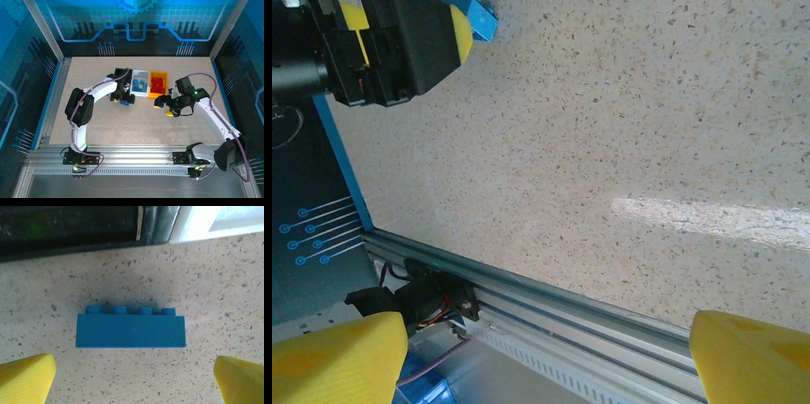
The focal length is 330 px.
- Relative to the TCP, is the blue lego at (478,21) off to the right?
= Nope.
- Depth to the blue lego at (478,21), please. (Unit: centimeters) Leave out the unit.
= 26.3
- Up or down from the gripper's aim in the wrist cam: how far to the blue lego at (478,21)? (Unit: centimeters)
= up 8.9
